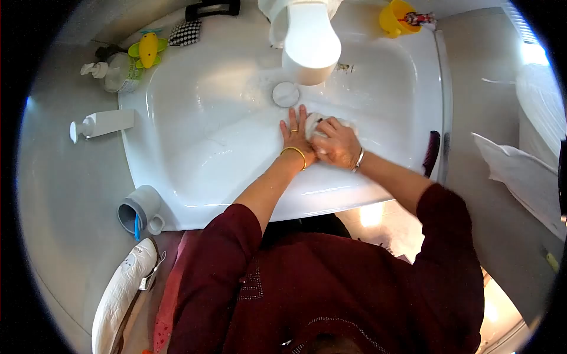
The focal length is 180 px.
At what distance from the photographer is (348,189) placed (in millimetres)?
391

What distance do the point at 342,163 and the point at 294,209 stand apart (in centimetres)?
14.5

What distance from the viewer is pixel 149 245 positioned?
266 millimetres

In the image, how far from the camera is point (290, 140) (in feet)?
1.419

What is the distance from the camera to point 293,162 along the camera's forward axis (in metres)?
0.363

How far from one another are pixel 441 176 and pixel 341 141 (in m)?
0.329

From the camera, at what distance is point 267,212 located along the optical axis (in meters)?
0.309

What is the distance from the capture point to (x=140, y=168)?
12.28 inches

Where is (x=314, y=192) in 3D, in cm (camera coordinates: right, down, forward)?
(4.3, 2.9, 39.5)

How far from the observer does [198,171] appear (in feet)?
1.383

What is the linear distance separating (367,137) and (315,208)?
239 millimetres

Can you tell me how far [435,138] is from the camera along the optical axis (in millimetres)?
367

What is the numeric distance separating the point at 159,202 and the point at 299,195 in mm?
335

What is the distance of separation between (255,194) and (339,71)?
0.382 m

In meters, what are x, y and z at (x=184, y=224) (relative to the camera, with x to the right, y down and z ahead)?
(-0.271, 0.111, 0.379)

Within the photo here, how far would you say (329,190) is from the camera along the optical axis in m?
0.392

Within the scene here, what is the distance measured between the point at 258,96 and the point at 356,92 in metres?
0.261

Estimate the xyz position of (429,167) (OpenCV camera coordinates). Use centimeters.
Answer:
(36.6, -3.1, 39.6)
